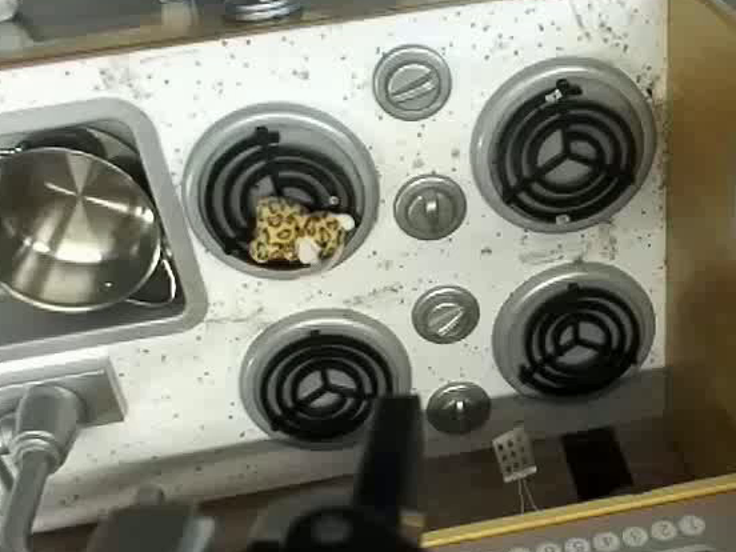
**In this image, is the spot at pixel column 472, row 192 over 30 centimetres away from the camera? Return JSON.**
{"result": true}

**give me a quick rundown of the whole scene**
Looking down at a toy-style kitchen with four black coil burners and a column of grey knobs between them. A yellow spotted plush toy is lying on one burner, and a shiny metal pot is in the sink at the left. Part of the dark gripper shows at the bottom.

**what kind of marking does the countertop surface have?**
It's white with small dark speckles scattered over it.

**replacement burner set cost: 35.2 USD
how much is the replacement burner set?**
35.2 USD

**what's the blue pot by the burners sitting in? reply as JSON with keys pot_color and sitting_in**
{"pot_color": "silver", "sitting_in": "sink"}

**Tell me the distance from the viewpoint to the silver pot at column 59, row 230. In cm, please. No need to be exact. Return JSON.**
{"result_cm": 73}

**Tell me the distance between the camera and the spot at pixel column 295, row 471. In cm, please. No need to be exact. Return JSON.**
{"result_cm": 84}

